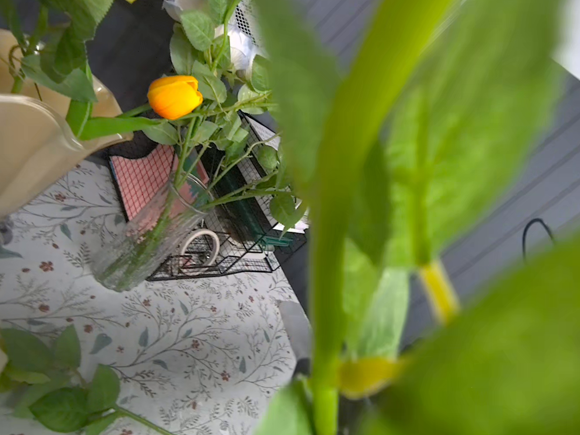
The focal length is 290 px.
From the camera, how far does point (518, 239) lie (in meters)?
0.65

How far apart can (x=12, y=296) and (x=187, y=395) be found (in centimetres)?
25.3

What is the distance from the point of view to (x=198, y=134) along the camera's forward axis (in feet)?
1.37

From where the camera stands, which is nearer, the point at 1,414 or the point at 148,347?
the point at 1,414

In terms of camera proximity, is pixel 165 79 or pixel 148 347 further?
pixel 148 347

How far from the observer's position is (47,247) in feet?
1.50

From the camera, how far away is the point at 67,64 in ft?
0.76

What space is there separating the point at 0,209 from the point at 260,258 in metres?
0.56

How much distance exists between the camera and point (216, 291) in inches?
26.00

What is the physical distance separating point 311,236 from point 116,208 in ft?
2.00

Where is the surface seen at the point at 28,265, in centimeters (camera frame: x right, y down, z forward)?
(-33.9, 5.8, 42.6)

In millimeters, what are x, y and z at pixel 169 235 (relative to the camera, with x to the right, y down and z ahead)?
(-176, 25, 460)

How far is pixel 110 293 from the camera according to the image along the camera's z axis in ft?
1.59

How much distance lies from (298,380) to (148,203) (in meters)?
0.43

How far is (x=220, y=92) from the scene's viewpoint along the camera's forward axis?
0.36 meters

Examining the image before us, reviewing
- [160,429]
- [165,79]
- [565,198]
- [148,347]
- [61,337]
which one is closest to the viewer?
[165,79]

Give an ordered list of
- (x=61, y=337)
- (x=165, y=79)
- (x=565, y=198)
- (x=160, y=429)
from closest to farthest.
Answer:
(x=165, y=79) < (x=61, y=337) < (x=160, y=429) < (x=565, y=198)

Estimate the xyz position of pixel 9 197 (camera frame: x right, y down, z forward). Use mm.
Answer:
(-300, -21, 352)

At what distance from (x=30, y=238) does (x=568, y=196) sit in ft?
3.32

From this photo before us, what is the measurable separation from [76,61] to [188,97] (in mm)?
77

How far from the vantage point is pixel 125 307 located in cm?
48.5

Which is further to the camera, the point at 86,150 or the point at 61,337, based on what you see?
the point at 61,337

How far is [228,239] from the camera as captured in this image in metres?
0.71
